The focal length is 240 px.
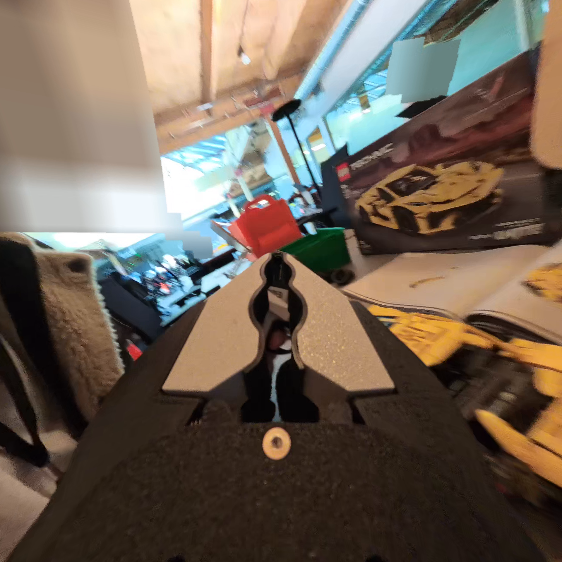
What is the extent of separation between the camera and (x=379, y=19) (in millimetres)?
3442

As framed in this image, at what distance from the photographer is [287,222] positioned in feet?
4.008

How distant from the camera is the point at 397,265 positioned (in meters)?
0.522

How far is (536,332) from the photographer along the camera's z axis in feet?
0.693

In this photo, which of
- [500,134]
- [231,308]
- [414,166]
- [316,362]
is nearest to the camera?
[316,362]

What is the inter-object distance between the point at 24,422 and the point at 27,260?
0.468 ft

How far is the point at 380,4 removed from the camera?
3337 mm

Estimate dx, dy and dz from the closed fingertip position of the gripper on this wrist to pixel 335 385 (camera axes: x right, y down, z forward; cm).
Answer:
(1.6, 4.4, -8.8)

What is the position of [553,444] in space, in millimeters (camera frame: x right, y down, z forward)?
(152, 91, 131)

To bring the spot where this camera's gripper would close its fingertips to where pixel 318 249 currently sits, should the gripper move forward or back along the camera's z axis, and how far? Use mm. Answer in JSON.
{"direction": "forward", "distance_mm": 500}

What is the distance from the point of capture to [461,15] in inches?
121.43

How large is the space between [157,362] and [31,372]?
24.6 cm

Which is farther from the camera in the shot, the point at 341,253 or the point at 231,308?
the point at 341,253

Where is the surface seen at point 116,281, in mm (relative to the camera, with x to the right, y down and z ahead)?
(-908, 4, 1298)

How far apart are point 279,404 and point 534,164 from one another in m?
0.477

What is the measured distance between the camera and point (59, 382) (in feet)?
0.733

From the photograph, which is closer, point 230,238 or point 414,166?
point 414,166

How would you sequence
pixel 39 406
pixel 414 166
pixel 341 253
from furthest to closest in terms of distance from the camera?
pixel 341 253, pixel 414 166, pixel 39 406

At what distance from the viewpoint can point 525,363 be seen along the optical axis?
0.577 ft

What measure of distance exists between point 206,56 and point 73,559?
486.8 centimetres

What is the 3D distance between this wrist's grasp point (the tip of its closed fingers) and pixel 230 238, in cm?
100.4

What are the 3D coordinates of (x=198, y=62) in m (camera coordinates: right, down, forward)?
(-1.268, -3.370, 3.641)

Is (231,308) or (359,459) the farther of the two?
(231,308)

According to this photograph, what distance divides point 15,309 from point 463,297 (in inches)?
19.34

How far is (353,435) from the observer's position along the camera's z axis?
51mm

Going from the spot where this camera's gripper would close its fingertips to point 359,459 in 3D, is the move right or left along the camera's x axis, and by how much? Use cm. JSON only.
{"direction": "right", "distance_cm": 1.7}

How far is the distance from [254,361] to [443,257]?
510 millimetres
